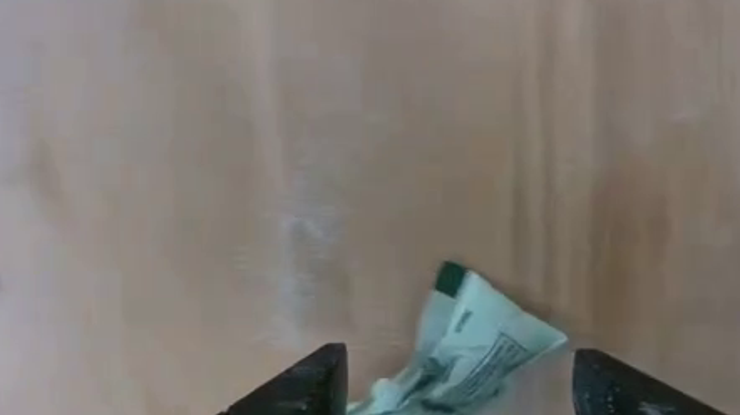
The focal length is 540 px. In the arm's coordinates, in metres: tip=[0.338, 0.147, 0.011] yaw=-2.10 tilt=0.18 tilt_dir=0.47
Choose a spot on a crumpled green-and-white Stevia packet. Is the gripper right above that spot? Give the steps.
Crumpled green-and-white Stevia packet: pixel (452, 375)
Going straight down, the gripper lands at: (473, 353)
Gap right in the picture: about -0.004 m
Gap up in the picture: about -0.006 m
Picture right, in the arm's axes = (cos(yaw), sin(yaw)) = (cos(-2.10), sin(-2.10)) = (-0.505, -0.863)
Picture up, in the arm's axes = (-sin(yaw), cos(yaw)) = (0.863, -0.505)
Move = gap right * picture right + gap up * picture up = -0.004 * (-0.505, -0.863) + (-0.006) * (0.863, -0.505) = (-0.003, 0.006) m
New position = tip + move = (0.338, 0.147) + (-0.003, 0.006) = (0.335, 0.153) m
Length of the move = sqrt((-0.003)^2 + 0.006^2) = 0.007 m
Lined up (within 0.02 m)? 0.007 < 0.02, so yes
